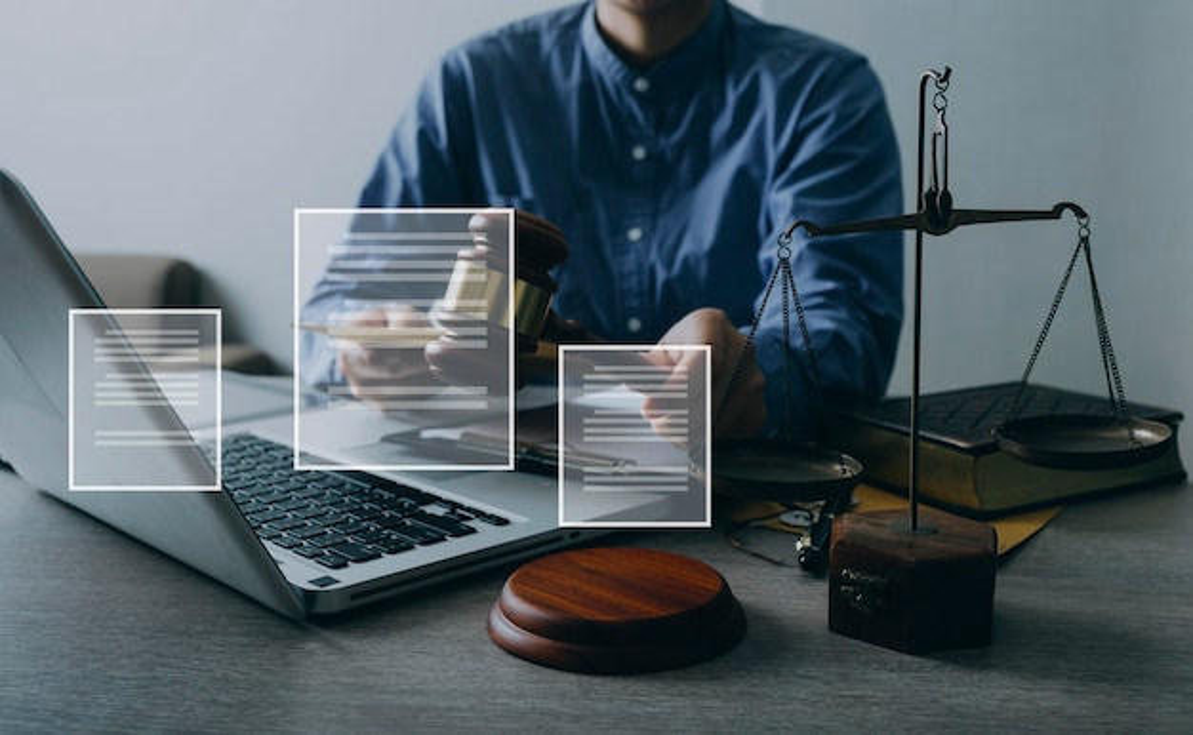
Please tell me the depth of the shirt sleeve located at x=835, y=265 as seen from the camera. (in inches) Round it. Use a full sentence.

The shirt sleeve located at x=835, y=265 lies at roughly 48 inches from the camera.

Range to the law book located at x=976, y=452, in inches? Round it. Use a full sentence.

The camera is separated from the law book located at x=976, y=452 by 35 inches.

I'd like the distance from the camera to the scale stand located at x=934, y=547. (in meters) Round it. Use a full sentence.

Seen from the camera, the scale stand located at x=934, y=547 lies at a depth of 0.74 meters.

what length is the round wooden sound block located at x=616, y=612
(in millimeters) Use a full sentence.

From one end to the other, the round wooden sound block located at x=616, y=612 is roughly 102 millimeters.

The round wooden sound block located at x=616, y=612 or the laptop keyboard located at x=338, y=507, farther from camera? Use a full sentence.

Given the round wooden sound block located at x=616, y=612 and the laptop keyboard located at x=338, y=507, the farther one from the lens is the laptop keyboard.

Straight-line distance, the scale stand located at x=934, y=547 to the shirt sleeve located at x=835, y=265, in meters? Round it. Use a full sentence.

Between the scale stand located at x=934, y=547 and the shirt sleeve located at x=835, y=265, the distance is 0.50 meters.

